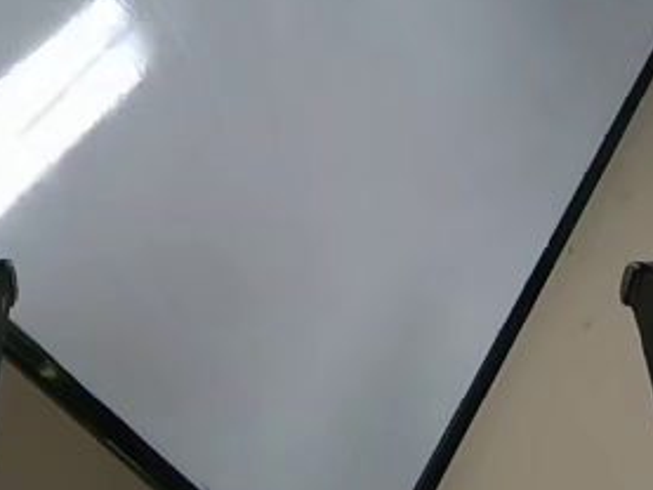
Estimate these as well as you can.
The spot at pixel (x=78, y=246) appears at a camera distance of 17 cm.
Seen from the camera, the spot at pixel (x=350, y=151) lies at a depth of 21 cm.
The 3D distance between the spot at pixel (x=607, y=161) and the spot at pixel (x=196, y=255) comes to 13 cm.
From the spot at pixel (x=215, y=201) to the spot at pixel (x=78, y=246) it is 3 cm.
